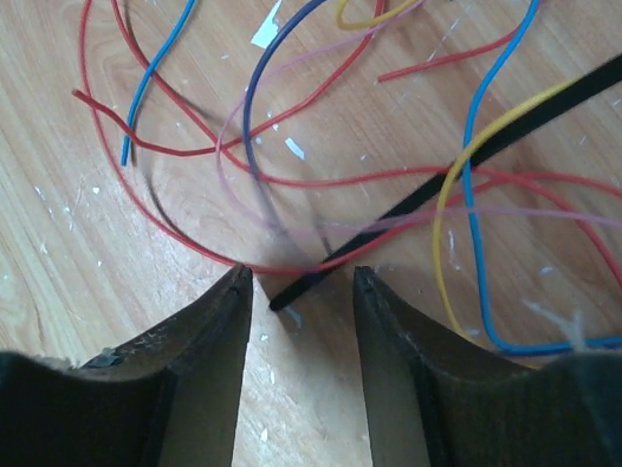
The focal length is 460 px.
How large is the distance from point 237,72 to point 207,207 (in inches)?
1.91

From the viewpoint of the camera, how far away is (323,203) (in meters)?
0.155

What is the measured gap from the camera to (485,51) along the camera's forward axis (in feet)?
0.466

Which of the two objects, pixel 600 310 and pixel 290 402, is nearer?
pixel 600 310

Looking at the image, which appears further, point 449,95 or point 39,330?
point 39,330

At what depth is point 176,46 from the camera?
0.163 metres

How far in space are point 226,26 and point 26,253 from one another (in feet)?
0.387

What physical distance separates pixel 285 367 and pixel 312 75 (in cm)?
10.0

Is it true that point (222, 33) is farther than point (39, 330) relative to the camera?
No

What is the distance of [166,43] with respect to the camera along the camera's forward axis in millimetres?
162

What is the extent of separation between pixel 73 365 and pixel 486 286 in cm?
15.4

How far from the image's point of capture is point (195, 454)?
0.243 ft

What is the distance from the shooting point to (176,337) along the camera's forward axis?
87 millimetres

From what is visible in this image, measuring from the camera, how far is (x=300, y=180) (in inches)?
6.14

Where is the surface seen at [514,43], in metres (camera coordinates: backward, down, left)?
(-0.140, -0.059, -0.063)

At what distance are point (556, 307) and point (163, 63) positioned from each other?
15.6cm

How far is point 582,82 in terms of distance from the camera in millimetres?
137

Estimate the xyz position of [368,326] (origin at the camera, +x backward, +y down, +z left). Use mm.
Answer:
(-113, 23, -14)

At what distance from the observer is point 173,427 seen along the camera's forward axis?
62mm

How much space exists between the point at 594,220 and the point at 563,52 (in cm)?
5.2

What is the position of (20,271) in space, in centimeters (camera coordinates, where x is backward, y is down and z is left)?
(-18.1, 1.5, 11.6)
